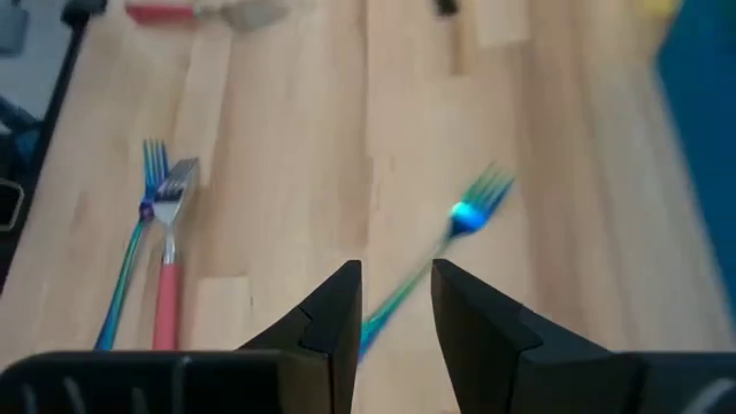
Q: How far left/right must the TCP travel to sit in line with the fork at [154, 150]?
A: The left-right offset of the fork at [154, 150] with respect to the end effector is 20.8 centimetres left.
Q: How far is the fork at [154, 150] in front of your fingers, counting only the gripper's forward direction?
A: The gripper's remaining advance to be level with the fork at [154, 150] is 24.6 centimetres.
